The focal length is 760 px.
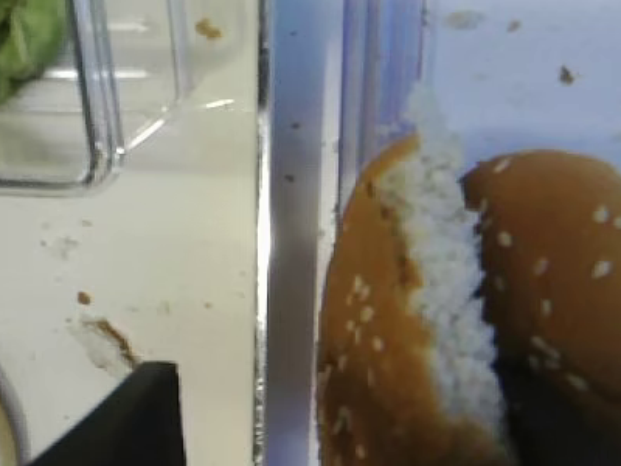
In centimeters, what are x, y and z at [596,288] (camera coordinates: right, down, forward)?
(4.0, 0.8, 10.6)

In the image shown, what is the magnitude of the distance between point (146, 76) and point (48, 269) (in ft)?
0.206

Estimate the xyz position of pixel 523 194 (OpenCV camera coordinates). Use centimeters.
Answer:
(3.3, -0.6, 11.6)

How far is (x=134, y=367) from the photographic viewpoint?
216 mm

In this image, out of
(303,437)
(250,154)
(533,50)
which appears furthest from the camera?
(303,437)

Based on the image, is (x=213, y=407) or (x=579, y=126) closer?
(x=213, y=407)

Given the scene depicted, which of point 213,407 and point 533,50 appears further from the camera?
point 533,50

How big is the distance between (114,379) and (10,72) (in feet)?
0.291

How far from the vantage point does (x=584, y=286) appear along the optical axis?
0.350ft

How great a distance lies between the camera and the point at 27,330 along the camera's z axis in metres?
0.220

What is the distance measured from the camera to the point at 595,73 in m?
0.166

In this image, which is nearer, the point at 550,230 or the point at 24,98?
the point at 550,230

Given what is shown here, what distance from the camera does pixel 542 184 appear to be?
11.6 cm

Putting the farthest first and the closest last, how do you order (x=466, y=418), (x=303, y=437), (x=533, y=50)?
(x=303, y=437)
(x=533, y=50)
(x=466, y=418)

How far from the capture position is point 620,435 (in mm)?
102

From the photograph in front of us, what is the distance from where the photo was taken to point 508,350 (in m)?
0.112

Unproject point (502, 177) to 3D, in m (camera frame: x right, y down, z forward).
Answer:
(0.031, -0.009, 0.120)

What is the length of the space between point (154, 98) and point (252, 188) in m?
0.033

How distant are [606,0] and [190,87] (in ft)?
0.320

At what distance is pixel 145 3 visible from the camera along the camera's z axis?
0.595 feet

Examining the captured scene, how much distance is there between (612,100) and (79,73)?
113mm

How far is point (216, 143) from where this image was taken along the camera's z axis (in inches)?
7.45

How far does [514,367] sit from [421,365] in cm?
1.8
